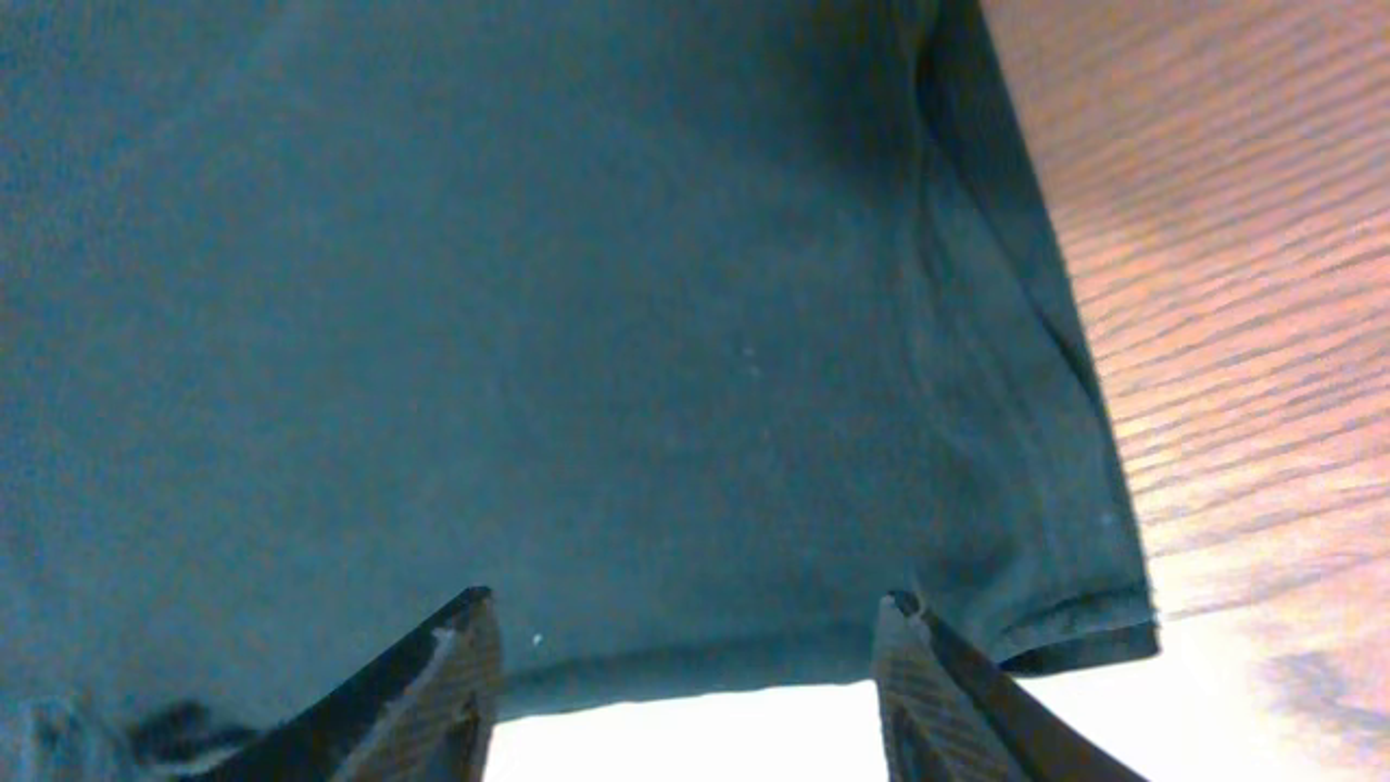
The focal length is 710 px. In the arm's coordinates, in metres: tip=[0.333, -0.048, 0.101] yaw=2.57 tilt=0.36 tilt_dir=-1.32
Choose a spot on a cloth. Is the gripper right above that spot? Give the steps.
Cloth: at (544, 300)
Spot straight below the gripper: (796, 439)
Error right in the image: about -0.079 m
Error up in the image: about 0.037 m
Image right, in the arm's axes = (cos(yaw), sin(yaw)) = (cos(2.57), sin(2.57)) = (-0.841, 0.541)
Image up, in the arm's axes = (-sin(yaw), cos(yaw)) = (-0.541, -0.841)
Move = error right * image right + error up * image up = -0.079 * (-0.841, 0.541) + 0.037 * (-0.541, -0.841) = (0.046, -0.074) m
New position = tip + move = (0.333, -0.048) + (0.046, -0.074) = (0.379, -0.122) m
Distance to move = sqrt(0.046^2 + (-0.074)^2) = 0.087 m
Lined up (within 0.02 m)? 0.087 >= 0.02, so no
